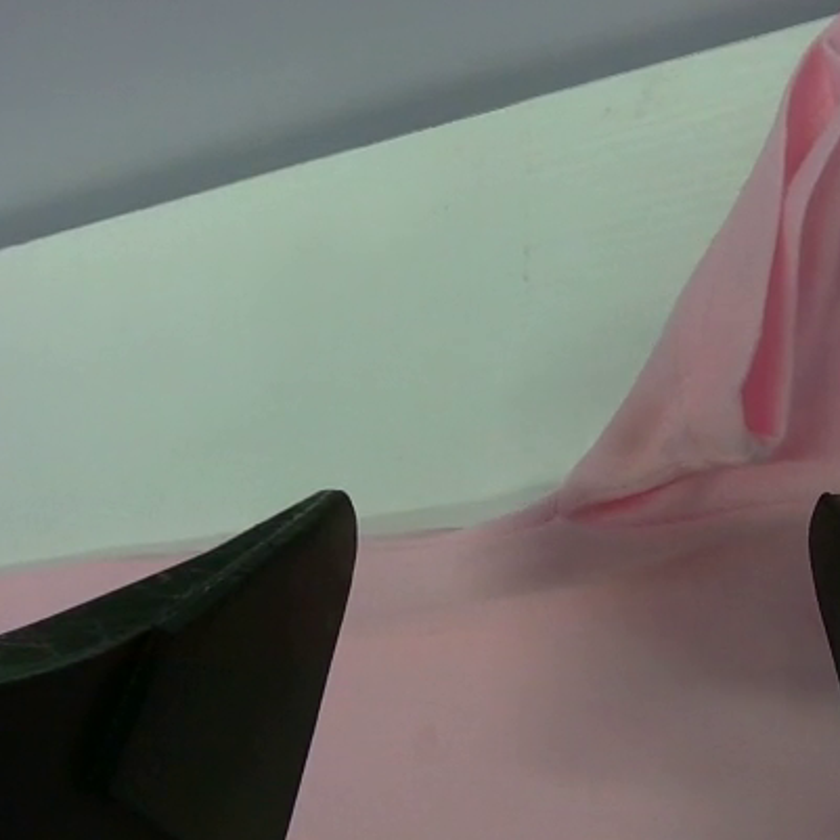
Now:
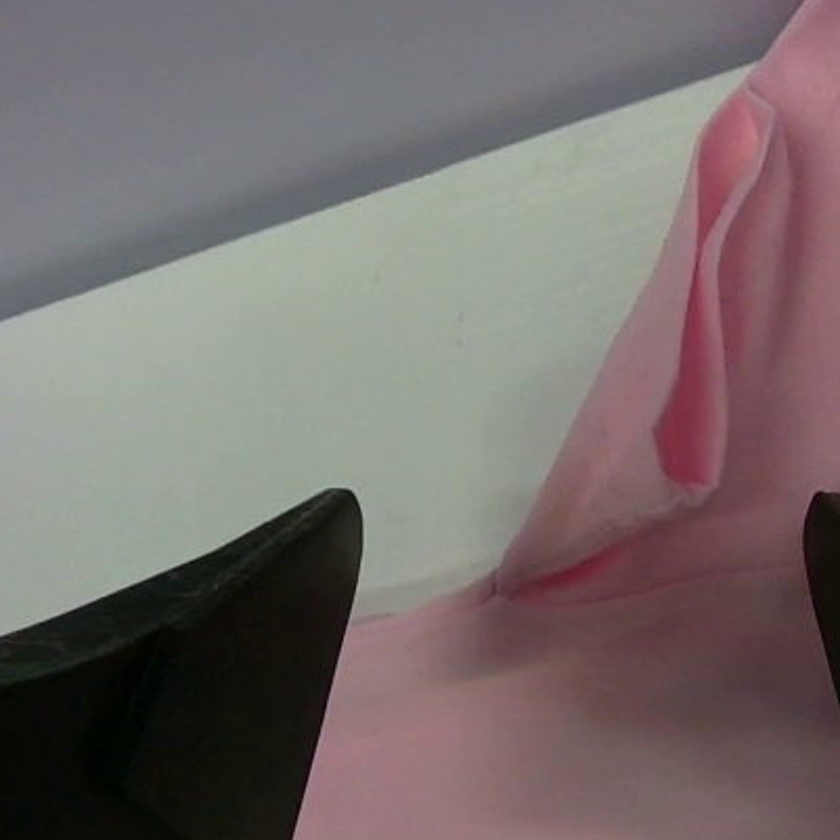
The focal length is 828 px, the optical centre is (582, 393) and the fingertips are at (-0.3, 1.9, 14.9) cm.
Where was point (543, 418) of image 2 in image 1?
[608, 354]
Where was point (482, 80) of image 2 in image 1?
[556, 20]
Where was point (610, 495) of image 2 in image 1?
[683, 438]
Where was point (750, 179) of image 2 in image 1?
[834, 138]
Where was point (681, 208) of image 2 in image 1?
[756, 159]
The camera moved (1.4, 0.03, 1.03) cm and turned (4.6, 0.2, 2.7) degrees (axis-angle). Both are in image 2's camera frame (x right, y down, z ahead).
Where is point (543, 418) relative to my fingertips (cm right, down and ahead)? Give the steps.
Match in image 1: (608, 354)
Lens distortion: small
Without the rotation = (608, 354) rotated by (-4.6, -0.2, -2.7) degrees = (605, 419)
Disparity in x = 605 - 543 = 62 px
Pixels from centre = 605 - 582 = 23 px
Depth = (focal length · move right - pixels from centre · move ahead) / disparity = (828 · 1.4 - 23 · 1.03) / 62 = (1159.2 - 23.69) / 62 = 1135.51 / 62 = 18.3 cm
Right of the camera = (x - centre x) · depth / focal length = (543 - 582) · 18.3 / 828 = -0.9 cm
Down from the camera = (y - centre y) · depth / focal length = (418 - 393) · 18.3 / 828 = 0.6 cm
From the fingertips = (right, down, depth) - fingertips = (-0.9, 0.6, 18.3) - (-0.3, 1.9, 14.9) = (-0.6, -1.3, 3.4) cm
Would closing now pinch that exact spot? no
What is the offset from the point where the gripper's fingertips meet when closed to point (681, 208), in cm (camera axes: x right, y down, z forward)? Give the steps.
Match in image 1: (756, 159)
Lens distortion: small
Without the rotation = (756, 159) rotated by (-4.6, -0.2, -2.7) degrees = (740, 222)
Disparity in x = 740 - 681 = 59 px
Pixels from centre = 740 - 582 = 158 px
Depth = (focal length · move right - pixels from centre · move ahead) / disparity = (828 · 1.4 - 158 · 1.03) / 59 = (1159.2 - 162.74) / 59 = 996.46 / 59 = 16.9 cm
Right of the camera = (x - centre x) · depth / focal length = (681 - 582) · 16.9 / 828 = 2.0 cm
Down from the camera = (y - centre y) · depth / focal length = (208 - 393) · 16.9 / 828 = -3.8 cm
From the fingertips = (right, down, depth) - fingertips = (2.0, -3.8, 16.9) - (-0.3, 1.9, 14.9) = (2.3, -5.7, 2.0) cm
Would closing now pinch that exact spot? no
